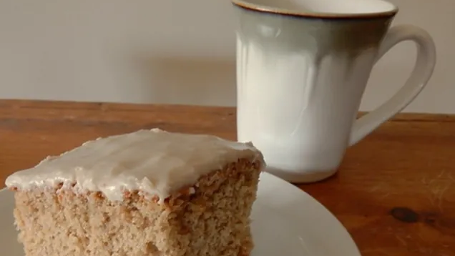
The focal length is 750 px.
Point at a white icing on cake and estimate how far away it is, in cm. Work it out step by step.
Location: (134, 164)
Edge pixels: (6, 181), (259, 151)
Size in pixels = √((259 - 6)² + (181 - 151)²) = 255 px
Actual size ≈ 10.3 cm
Distance = focal length × actual size / size in pixels = 750 × 10.3 / 255 = 30.3 cm
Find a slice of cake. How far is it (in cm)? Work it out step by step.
Location: (137, 225)
Edge pixels: (25, 251), (255, 197)
Size in pixels = √((255 - 25)² + (251 - 197)²) = 236 px
Actual size ≈ 9.7 cm
Distance = focal length × actual size / size in pixels = 750 × 9.7 / 236 = 30.8 cm
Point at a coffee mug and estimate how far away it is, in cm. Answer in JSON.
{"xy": [315, 75], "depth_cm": 36.9}
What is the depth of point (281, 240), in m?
0.353
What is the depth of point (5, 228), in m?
0.341
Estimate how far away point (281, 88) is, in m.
0.377
